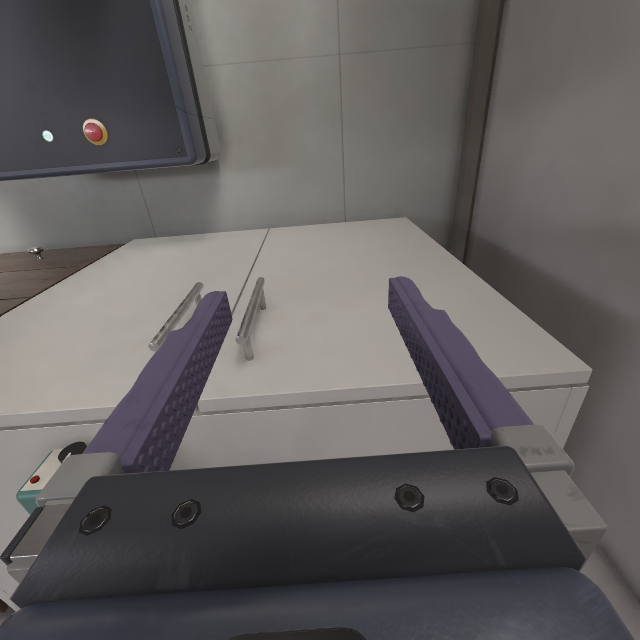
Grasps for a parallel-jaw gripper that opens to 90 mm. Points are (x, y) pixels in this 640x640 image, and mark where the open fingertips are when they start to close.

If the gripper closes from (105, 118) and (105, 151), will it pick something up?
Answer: No

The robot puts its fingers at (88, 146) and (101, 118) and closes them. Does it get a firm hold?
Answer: No

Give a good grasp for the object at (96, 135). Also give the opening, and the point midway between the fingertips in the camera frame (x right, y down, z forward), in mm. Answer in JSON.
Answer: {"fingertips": [[77, 127], [111, 137]], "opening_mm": 66, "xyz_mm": [-461, -385, 672]}

